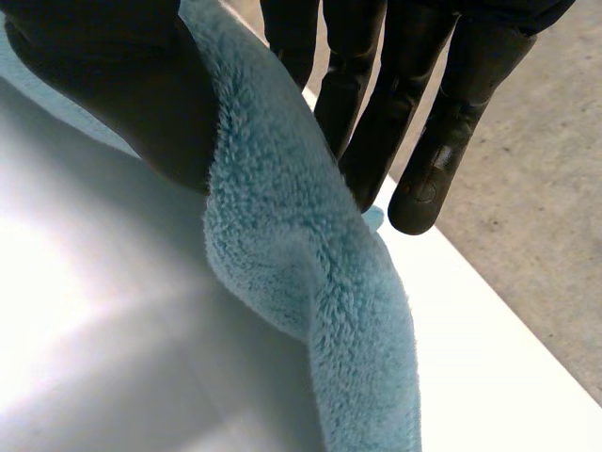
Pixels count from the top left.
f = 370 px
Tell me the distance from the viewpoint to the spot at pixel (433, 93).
63.2 centimetres

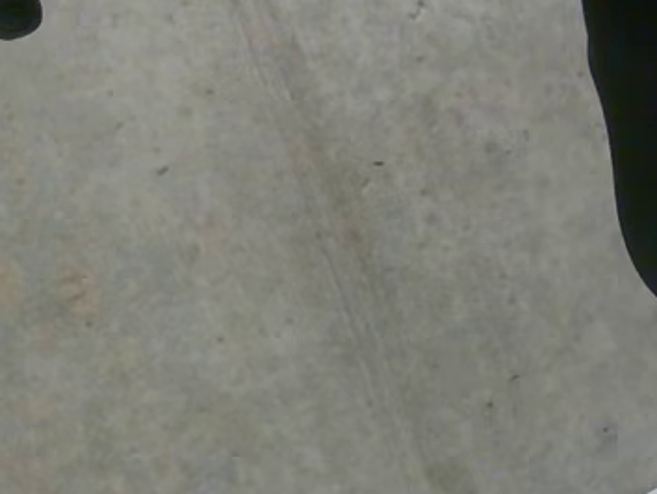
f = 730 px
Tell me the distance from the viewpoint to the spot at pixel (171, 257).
69.2 centimetres

